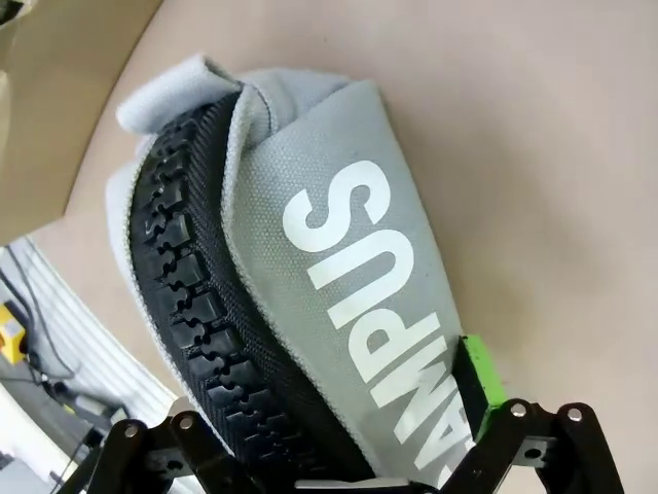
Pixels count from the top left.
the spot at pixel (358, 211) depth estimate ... 108 mm
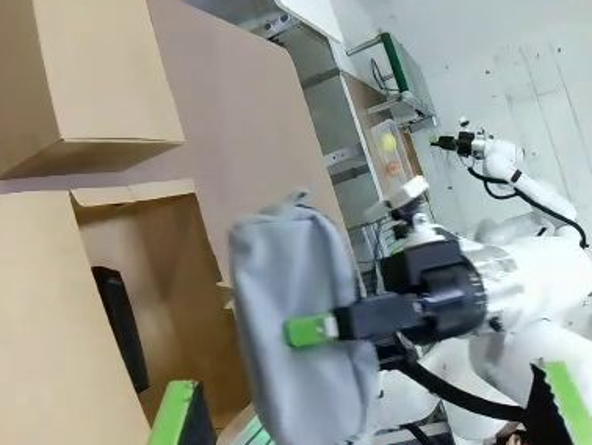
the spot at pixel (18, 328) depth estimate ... 317 mm
